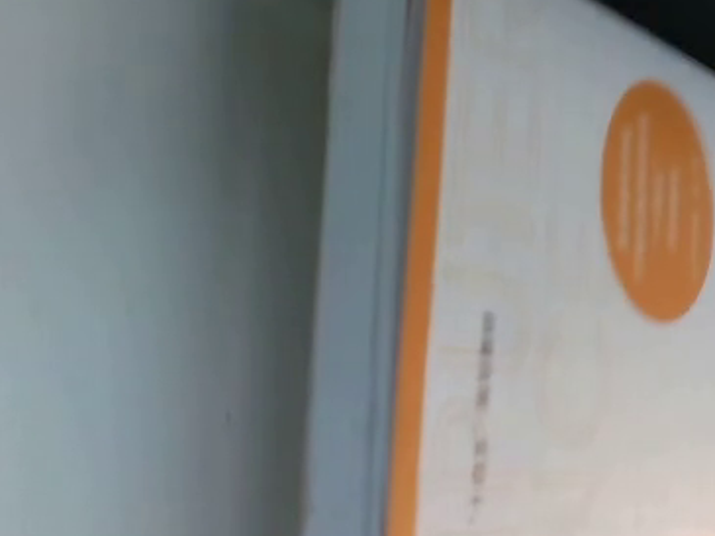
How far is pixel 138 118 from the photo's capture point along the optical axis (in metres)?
0.23

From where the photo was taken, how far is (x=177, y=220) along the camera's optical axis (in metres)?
0.24

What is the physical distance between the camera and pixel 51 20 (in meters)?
0.22

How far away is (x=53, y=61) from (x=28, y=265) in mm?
39

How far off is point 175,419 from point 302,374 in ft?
0.12

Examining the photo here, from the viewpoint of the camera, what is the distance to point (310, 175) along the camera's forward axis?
270 millimetres

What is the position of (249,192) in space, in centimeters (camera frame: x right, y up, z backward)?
(-2.3, 1.6, -25.6)

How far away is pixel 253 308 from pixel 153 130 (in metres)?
0.04

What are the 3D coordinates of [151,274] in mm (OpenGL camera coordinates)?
(-40, -1, -233)

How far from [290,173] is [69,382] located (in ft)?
0.25

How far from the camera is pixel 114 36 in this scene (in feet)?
0.76

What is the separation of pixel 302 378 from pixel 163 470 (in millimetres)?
42

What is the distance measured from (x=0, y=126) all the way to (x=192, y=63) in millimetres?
50

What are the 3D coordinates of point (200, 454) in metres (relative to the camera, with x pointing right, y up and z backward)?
(-0.031, -0.037, -0.240)

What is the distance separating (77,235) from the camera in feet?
0.72

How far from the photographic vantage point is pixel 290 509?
256 mm

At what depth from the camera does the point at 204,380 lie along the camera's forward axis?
0.24 metres

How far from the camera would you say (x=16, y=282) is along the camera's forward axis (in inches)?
8.22
